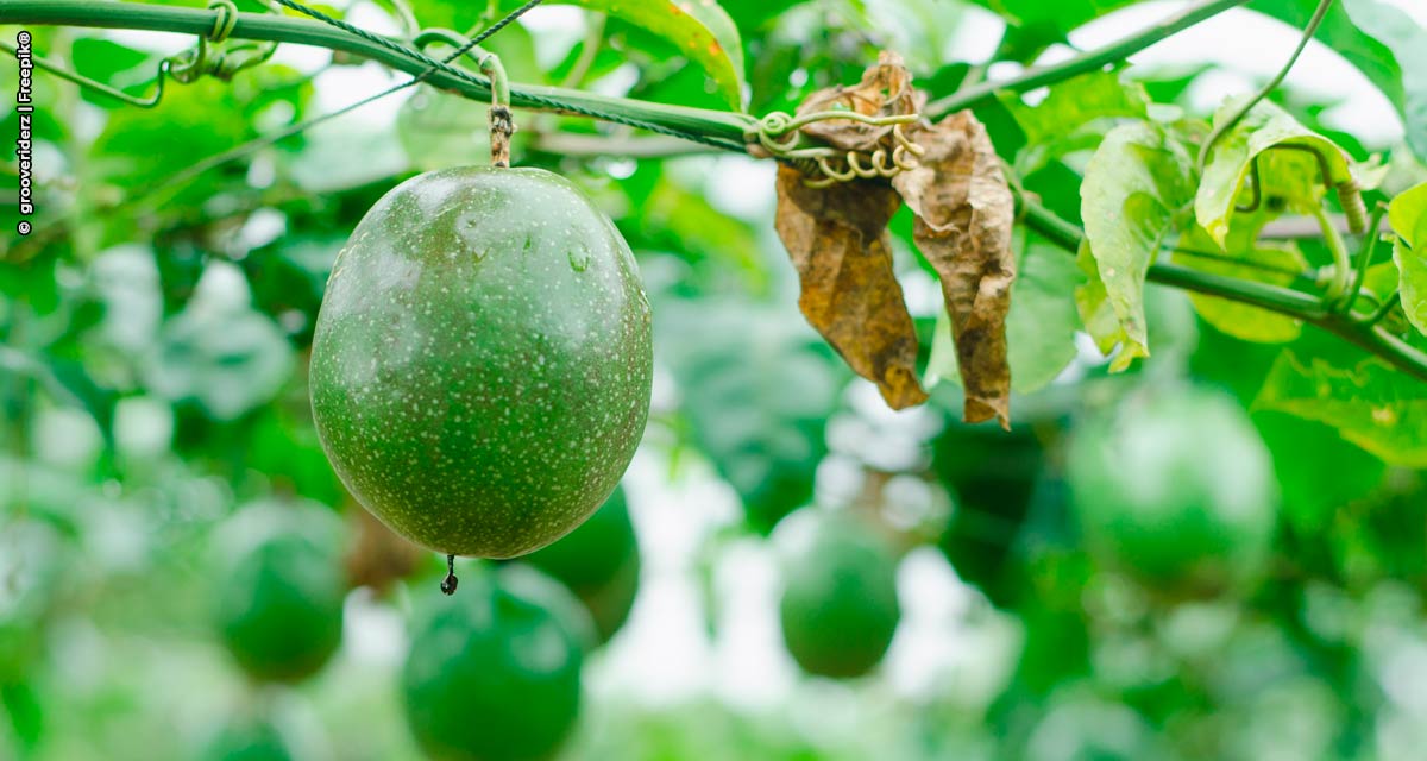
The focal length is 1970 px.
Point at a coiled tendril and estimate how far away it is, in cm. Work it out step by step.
Position in the image: (829, 157)
Endpoints: (748, 140), (925, 153)
Size in the image = sqrt((925 - 748)^2 + (153 - 140)^2) = 177 px
Real size ≈ 3.3 cm
Distance from the camera = focal length * real size / size in the image = 1970 * 3.3 / 177 = 36.7 cm
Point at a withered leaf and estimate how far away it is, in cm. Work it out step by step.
Position in the image: (966, 251)
Endpoints: (947, 118), (1004, 426)
Size in the image = sqrt((1004 - 947)^2 + (426 - 118)^2) = 313 px
Real size ≈ 5.8 cm
Distance from the camera = focal length * real size / size in the image = 1970 * 5.8 / 313 = 36.5 cm
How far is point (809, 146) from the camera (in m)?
0.371
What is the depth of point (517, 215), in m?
0.332
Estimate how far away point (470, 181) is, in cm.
33.7
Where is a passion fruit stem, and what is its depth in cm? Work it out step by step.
Position in the image: (500, 111)
Endpoints: (494, 54), (504, 165)
Size in the image = sqrt((504 - 494)^2 + (165 - 54)^2) = 111 px
Real size ≈ 2.0 cm
Distance from the camera = focal length * real size / size in the image = 1970 * 2.0 / 111 = 35.5 cm
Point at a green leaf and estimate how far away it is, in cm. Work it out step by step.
Position in the image: (1127, 228)
Endpoints: (1111, 365), (1144, 123)
Size in the image = sqrt((1144 - 1111)^2 + (365 - 123)^2) = 244 px
Real size ≈ 4.6 cm
Distance from the camera = focal length * real size / size in the image = 1970 * 4.6 / 244 = 37.1 cm
